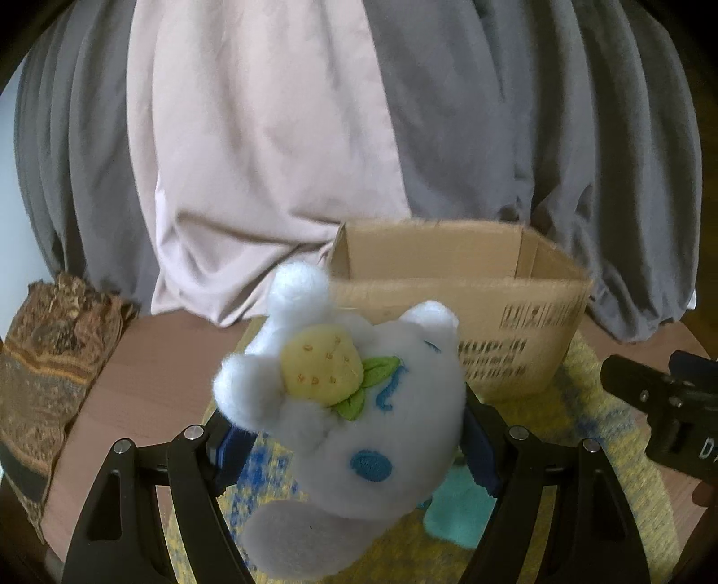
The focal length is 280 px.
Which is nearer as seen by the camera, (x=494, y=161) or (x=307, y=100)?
(x=307, y=100)

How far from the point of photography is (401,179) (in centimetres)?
43.9

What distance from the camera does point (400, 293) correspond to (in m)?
0.191

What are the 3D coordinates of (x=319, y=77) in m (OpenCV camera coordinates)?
(-0.049, -0.301, 0.273)

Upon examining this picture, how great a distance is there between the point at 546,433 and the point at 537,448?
0.753 ft

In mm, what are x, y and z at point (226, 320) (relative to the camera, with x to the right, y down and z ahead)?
(-211, 27, 417)

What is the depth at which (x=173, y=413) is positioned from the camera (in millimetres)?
276

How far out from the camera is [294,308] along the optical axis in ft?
0.290

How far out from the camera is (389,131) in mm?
391

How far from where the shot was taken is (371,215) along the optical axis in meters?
0.429

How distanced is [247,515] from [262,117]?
0.489m

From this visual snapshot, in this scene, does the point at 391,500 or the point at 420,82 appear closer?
the point at 391,500

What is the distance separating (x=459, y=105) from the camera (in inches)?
11.68

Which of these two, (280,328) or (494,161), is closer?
(280,328)

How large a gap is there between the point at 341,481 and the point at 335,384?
1.27 inches

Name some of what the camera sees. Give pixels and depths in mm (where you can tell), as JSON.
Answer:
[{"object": "white plush toy", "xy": [359, 404], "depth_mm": 75}, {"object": "brown patterned cloth", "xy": [45, 360]}]

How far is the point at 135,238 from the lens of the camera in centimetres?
47.5

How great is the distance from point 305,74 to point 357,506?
428mm
